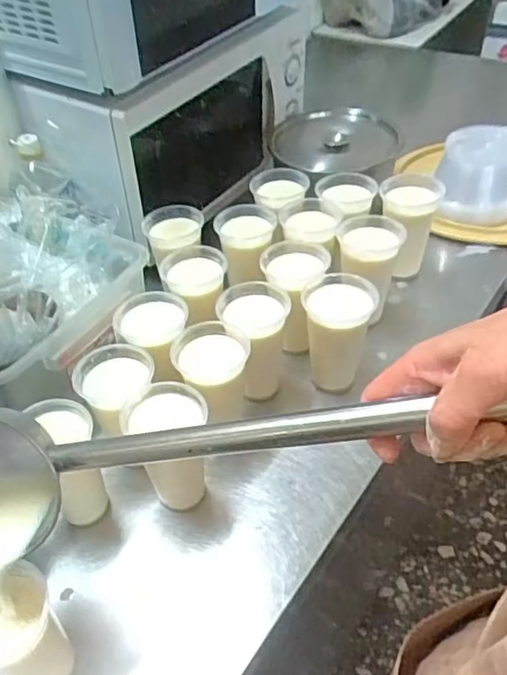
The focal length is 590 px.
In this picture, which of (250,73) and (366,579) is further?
(366,579)

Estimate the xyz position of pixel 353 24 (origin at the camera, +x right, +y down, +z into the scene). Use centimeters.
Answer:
(28.1, -89.2, 180.9)

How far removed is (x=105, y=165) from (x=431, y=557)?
1176 millimetres

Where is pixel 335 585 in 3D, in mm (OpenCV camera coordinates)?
(197, 598, 1387)

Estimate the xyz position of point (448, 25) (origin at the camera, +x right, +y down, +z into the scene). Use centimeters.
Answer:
(55.3, -88.8, 183.1)

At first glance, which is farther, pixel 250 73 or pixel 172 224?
pixel 250 73

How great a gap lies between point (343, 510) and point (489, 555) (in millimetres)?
984

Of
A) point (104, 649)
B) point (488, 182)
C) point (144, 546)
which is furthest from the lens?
point (488, 182)

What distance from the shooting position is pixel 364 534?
146.0 centimetres

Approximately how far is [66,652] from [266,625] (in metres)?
0.196

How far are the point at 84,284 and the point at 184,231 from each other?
166mm

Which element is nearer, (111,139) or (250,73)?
(111,139)

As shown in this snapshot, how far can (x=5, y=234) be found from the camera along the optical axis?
0.827 m

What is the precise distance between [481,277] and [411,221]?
0.580 ft

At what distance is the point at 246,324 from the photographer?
27.08 inches

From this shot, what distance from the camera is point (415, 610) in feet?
4.457

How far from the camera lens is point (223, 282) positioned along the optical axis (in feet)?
2.541

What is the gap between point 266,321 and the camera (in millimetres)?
693

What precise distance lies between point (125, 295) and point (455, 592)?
1.136 m

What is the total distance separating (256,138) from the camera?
1078mm

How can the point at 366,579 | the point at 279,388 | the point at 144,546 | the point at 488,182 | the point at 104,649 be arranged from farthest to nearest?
the point at 366,579 → the point at 488,182 → the point at 279,388 → the point at 144,546 → the point at 104,649

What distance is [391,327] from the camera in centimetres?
88.0

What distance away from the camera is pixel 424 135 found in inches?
67.54
